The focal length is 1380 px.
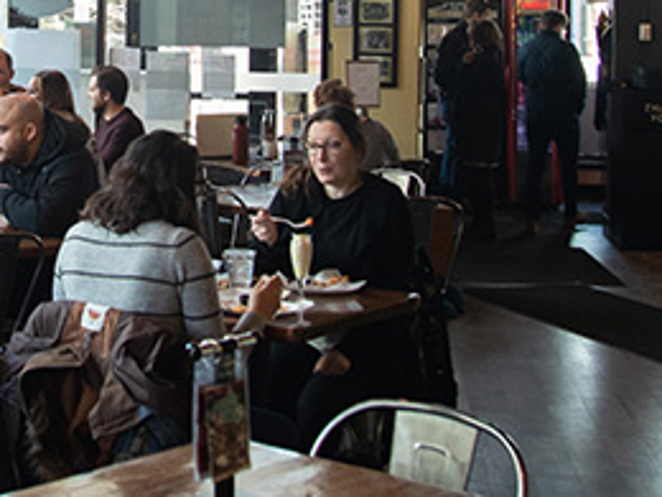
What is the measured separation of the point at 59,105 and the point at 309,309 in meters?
3.39

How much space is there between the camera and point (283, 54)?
32.5 feet

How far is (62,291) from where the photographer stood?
11.3 ft

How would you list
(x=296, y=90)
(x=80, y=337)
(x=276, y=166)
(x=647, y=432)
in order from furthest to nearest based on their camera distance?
(x=296, y=90) → (x=276, y=166) → (x=647, y=432) → (x=80, y=337)

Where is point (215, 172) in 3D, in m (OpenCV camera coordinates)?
(-0.63, -0.41, 7.49)

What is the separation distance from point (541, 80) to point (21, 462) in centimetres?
893

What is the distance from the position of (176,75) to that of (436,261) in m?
4.61

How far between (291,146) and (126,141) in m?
1.72

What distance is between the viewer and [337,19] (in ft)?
42.1

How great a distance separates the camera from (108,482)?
7.85ft

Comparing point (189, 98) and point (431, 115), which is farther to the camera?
point (431, 115)

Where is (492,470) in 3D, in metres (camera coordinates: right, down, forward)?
(0.57, 0.79, 5.16)

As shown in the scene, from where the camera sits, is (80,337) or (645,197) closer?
(80,337)

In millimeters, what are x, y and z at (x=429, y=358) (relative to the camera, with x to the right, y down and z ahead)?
(311, 351, 4591)

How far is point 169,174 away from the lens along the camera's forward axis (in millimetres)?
3459

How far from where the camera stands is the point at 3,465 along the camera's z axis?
3.63 m

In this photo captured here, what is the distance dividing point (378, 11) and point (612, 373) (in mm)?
6864

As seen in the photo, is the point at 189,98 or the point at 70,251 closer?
the point at 70,251

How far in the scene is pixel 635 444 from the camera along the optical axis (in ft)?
18.2

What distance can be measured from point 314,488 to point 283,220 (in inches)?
81.1

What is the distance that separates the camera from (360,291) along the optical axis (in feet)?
14.1

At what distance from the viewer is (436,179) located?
1321 centimetres

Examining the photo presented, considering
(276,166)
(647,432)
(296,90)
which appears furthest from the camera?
(296,90)
